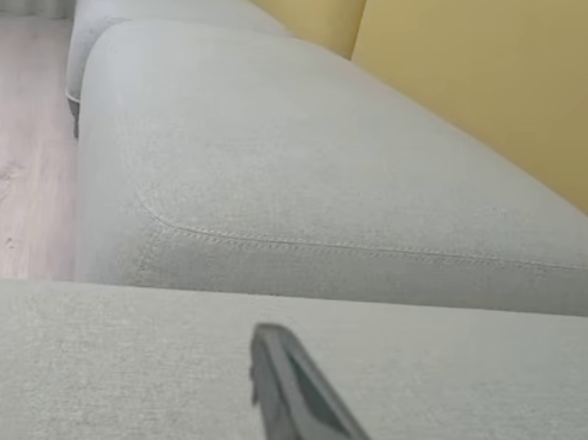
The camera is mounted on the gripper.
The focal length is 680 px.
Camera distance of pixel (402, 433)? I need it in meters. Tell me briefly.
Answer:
In this image, the depth of pixel (402, 433) is roughly 0.337 meters.
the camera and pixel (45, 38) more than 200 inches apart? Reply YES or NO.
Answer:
NO
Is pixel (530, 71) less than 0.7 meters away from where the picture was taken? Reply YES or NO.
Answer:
NO
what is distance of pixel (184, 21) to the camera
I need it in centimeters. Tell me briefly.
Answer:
In camera coordinates, pixel (184, 21) has a depth of 163.9 centimeters.
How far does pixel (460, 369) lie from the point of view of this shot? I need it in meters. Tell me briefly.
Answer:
The range from the camera to pixel (460, 369) is 0.415 meters.
